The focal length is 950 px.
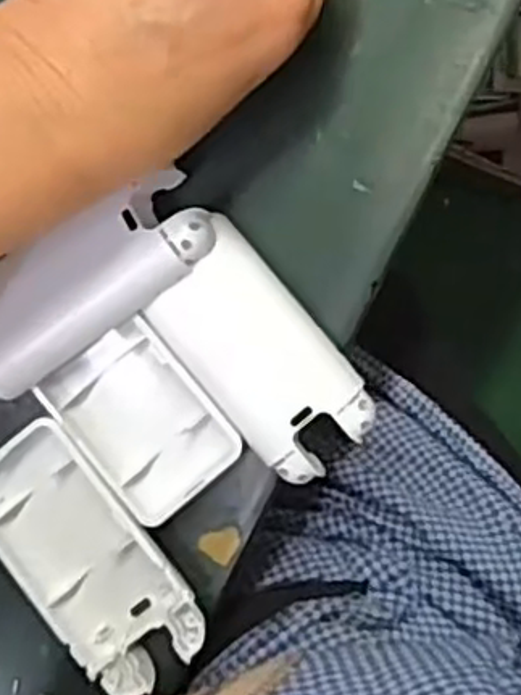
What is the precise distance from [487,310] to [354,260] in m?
0.730

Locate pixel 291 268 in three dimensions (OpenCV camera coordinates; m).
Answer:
(0.011, -0.029, 0.344)

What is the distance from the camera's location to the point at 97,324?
0.332 metres

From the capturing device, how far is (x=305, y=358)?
342 millimetres

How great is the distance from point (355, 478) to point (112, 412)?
0.147m

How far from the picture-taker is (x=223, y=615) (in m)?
0.412

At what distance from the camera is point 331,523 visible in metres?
0.449

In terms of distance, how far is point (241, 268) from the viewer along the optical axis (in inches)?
13.54

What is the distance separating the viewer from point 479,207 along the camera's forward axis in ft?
3.344

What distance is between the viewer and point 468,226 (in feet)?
3.383

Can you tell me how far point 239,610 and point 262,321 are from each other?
0.131m

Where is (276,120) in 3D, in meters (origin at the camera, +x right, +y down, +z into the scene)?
(0.006, -0.082, 0.336)

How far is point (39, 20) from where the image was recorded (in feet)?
0.836

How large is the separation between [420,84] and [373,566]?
0.203m

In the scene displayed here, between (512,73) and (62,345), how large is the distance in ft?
2.129

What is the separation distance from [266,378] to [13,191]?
4.81 inches

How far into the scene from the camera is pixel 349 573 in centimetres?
41.8

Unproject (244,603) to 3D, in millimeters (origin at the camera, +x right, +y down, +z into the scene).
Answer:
(-6, 100, 414)
